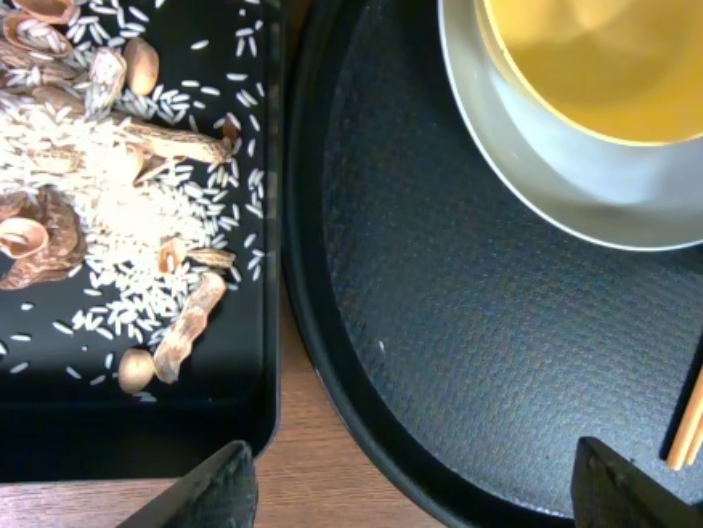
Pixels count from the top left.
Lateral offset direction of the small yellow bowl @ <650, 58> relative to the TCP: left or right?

right

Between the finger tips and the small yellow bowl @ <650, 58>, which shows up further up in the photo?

the small yellow bowl @ <650, 58>

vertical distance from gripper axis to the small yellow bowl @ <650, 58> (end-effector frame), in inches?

up by 2.4 in

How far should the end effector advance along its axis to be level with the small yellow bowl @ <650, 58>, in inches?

6.2 in

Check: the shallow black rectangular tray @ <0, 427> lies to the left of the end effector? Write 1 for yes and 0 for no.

1

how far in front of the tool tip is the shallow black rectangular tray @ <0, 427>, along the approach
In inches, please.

3.3 in

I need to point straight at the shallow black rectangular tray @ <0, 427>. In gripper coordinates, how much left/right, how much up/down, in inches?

left by 6.3 in, then down by 2.6 in

